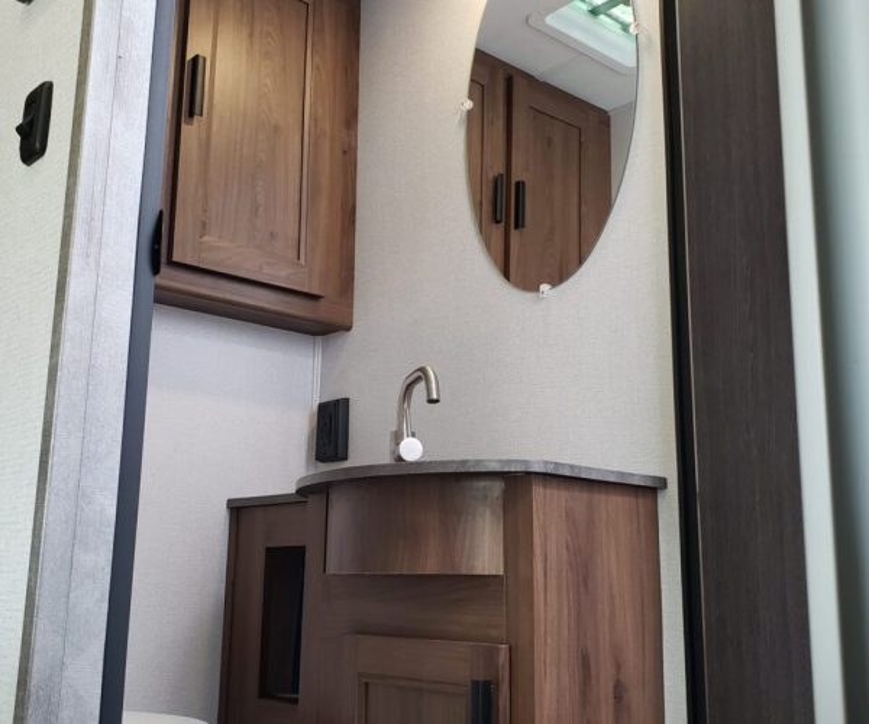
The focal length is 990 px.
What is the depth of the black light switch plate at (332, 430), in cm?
254.7
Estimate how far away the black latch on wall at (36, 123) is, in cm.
93.4
